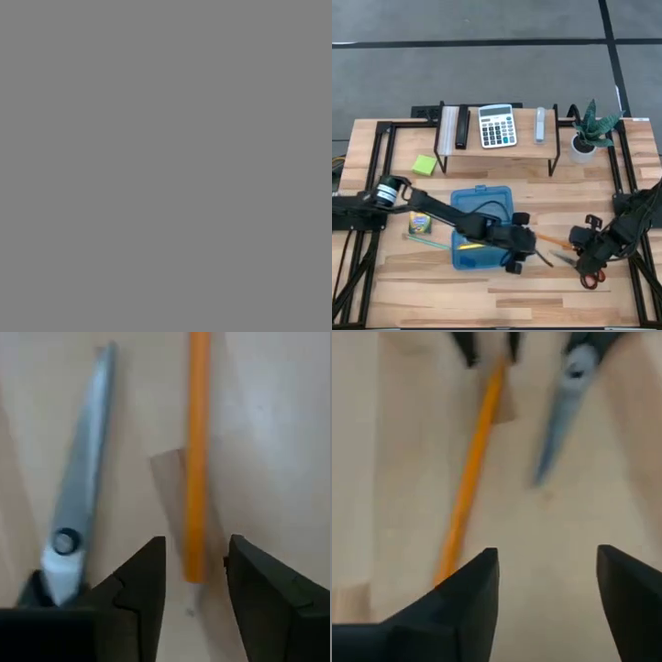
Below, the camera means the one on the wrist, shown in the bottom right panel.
Between point (557, 577) and the red-handled scissors @ (559, 406), the one that lies farther from the camera is the red-handled scissors @ (559, 406).
Between point (436, 393) and point (350, 524), the one that lies farther from the camera is point (436, 393).
Between the long orange pencil @ (467, 482) and point (570, 625), the one that lies farther from the camera is the long orange pencil @ (467, 482).
Taking depth into account, the long orange pencil @ (467, 482) and the red-handled scissors @ (559, 406) are 6.3 centimeters apart.
Point (392, 512) appears at a camera distance of 16.2 centimeters.
Point (342, 480) sits 17.5 centimeters from the camera.
Relative to the camera, point (414, 442) sits at a depth of 17.8 centimeters.
The distance from point (557, 577) to point (570, 625) is 2.0 centimeters.
